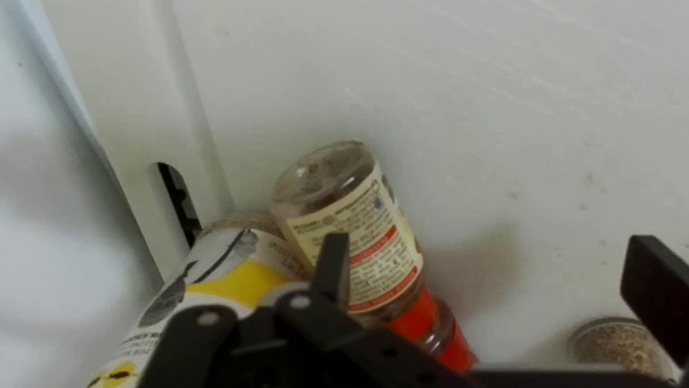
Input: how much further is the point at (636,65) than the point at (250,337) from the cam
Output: 5.3 cm
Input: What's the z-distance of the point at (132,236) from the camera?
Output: 29.6 cm
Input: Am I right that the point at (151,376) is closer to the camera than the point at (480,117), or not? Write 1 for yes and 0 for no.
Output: 1
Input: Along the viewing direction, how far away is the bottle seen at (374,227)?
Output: 17.9 cm
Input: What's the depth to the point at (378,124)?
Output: 20.0 cm
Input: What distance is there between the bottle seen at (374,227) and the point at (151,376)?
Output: 9.8 cm
